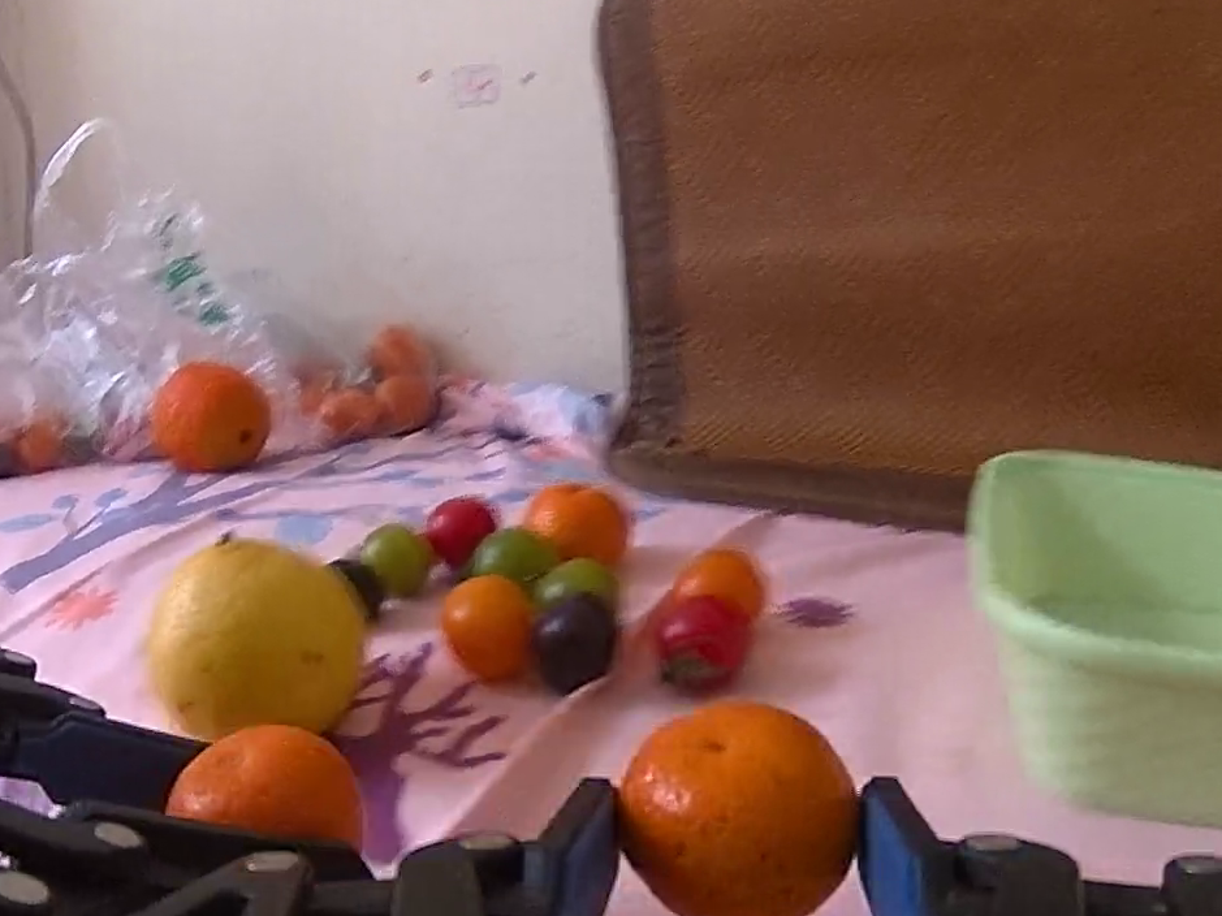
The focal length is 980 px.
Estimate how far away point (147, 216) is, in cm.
53.3
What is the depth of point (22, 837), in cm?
10.5
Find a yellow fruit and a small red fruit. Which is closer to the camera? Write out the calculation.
Yellow fruit: at (253, 631), depth ≈ 23.0 cm
Small red fruit: at (702, 636), depth ≈ 28.3 cm
Comparison: 23.0 < 28.3
Closer: yellow fruit
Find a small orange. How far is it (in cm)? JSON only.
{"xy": [268, 778], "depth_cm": 16.2}
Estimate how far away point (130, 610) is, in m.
0.325
